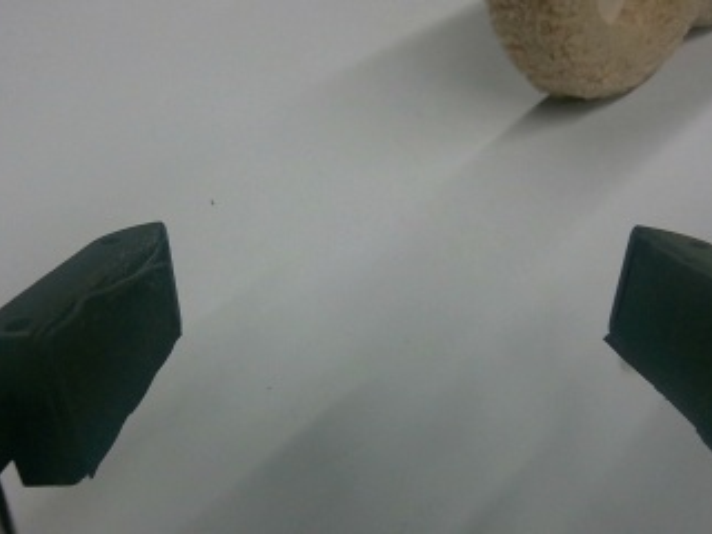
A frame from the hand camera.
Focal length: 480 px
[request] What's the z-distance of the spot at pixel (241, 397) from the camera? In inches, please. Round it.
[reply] Approx. 5 inches
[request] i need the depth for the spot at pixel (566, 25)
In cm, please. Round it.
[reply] Approx. 16 centimetres
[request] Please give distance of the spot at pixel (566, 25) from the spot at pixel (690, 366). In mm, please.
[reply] Approx. 134 millimetres
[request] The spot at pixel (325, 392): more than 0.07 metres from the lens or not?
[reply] Yes
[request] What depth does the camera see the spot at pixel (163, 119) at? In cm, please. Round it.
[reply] Approx. 21 centimetres
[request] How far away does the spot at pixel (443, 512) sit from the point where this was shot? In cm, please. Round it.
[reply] Approx. 11 centimetres
